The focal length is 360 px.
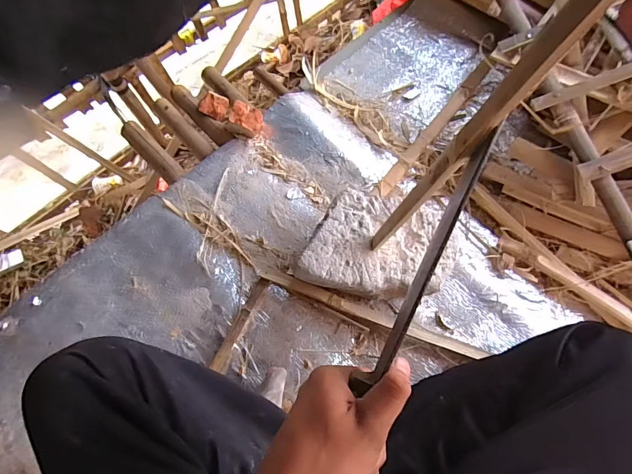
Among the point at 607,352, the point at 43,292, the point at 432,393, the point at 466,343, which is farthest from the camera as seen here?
the point at 43,292

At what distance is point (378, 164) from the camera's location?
2.298 ft

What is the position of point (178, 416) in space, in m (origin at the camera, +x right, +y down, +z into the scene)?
(-0.141, 0.183, 0.370)

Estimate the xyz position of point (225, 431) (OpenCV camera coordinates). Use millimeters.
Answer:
(-96, 206, 384)

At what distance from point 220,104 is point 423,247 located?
514mm

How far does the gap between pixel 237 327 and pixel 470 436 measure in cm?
34.8

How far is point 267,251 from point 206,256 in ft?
0.341

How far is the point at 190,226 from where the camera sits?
0.651 metres

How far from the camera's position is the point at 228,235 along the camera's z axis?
0.643 metres

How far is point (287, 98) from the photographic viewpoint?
76.1 cm

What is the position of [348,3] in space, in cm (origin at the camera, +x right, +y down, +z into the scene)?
(13.8, -100.3, 155.1)

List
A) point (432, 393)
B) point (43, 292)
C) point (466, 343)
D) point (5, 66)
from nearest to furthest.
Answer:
point (432, 393)
point (466, 343)
point (43, 292)
point (5, 66)

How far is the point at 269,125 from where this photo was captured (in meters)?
0.741

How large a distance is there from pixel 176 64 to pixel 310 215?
2.327 m

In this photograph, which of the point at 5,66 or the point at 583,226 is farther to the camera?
the point at 5,66

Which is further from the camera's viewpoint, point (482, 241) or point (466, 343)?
point (482, 241)

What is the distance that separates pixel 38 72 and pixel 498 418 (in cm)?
102.2

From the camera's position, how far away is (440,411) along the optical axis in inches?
17.35

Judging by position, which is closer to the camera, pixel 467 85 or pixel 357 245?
pixel 357 245

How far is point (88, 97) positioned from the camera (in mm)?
1019

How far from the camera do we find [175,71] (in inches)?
95.98

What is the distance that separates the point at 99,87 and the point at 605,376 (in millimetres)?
1244

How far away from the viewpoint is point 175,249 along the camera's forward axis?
0.630m
